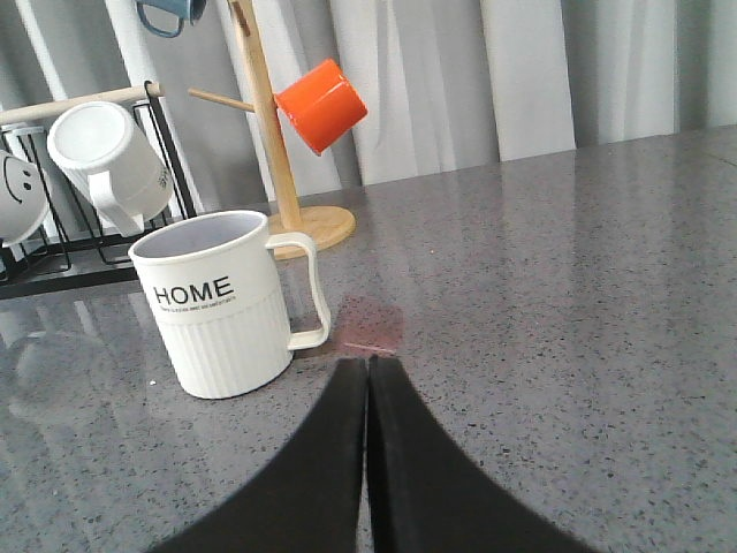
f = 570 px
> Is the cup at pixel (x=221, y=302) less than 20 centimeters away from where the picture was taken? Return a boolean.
false
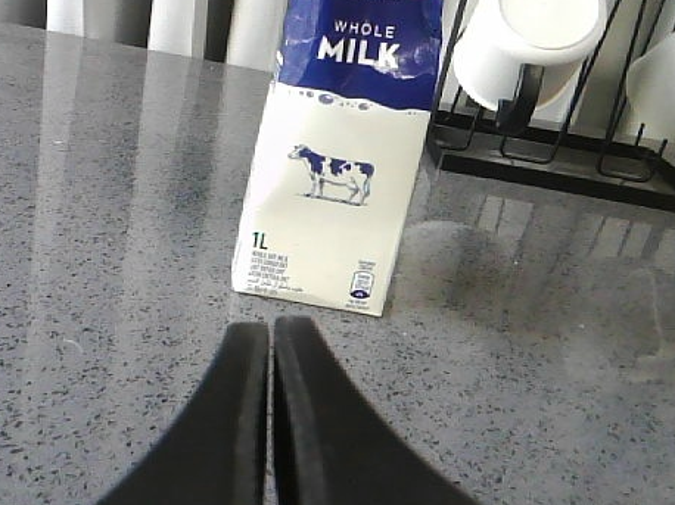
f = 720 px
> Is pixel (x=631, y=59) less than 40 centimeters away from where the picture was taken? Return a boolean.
false
